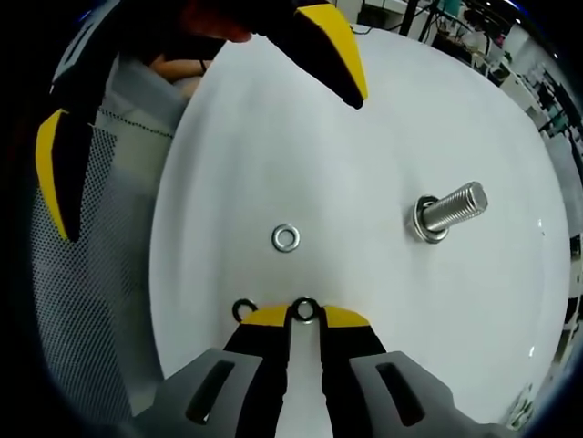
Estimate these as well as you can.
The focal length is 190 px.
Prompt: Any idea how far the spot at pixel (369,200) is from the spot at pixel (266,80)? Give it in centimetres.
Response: I'd say 17.5 centimetres.

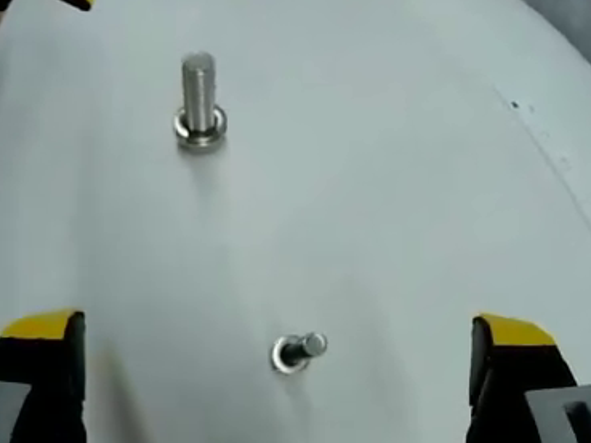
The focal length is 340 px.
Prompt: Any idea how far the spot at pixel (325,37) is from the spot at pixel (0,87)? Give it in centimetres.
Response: I'd say 33.5 centimetres.

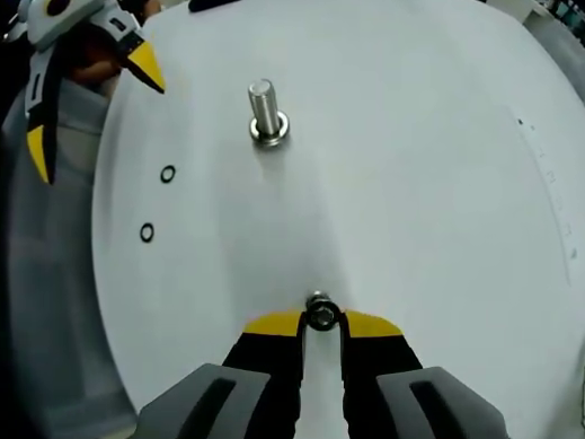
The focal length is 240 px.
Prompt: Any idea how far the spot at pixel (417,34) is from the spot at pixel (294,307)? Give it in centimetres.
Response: I'd say 40.7 centimetres.

